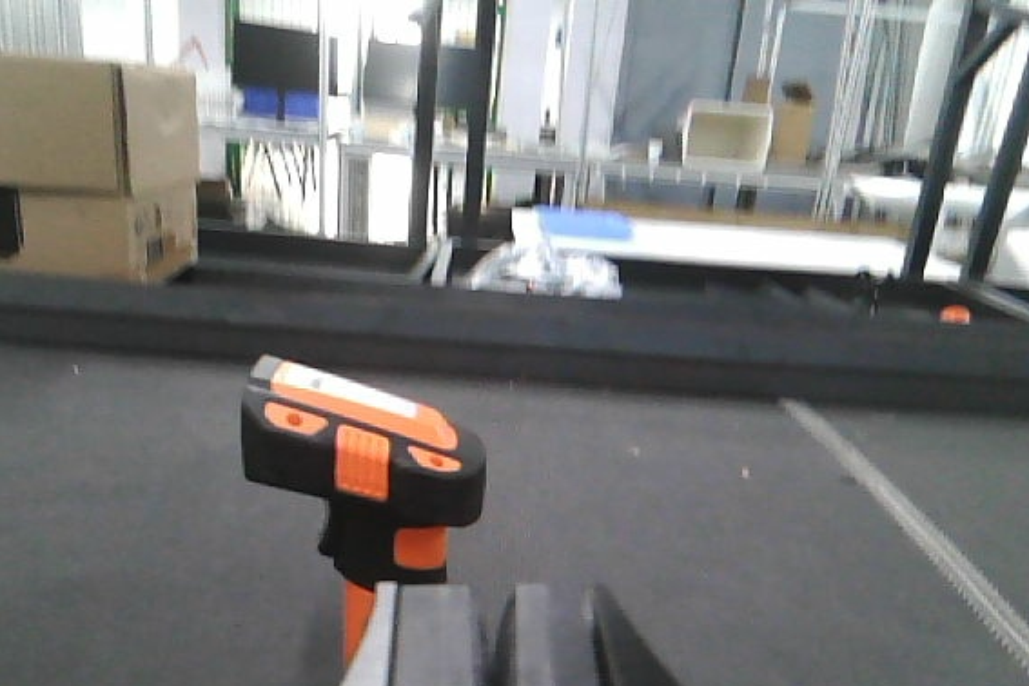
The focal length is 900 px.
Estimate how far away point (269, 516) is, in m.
0.64
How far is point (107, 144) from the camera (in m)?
0.92
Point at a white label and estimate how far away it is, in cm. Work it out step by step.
Location: (300, 376)
Endpoints: (280, 371), (416, 410)
Size in the image = √((416 - 280)² + (410 - 371)²) = 141 px
Physical size ≈ 5.8 cm
Depth = focal length · physical size / size in the image = 900 · 5.8 / 141 = 37.0 cm
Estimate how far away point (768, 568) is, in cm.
62.1
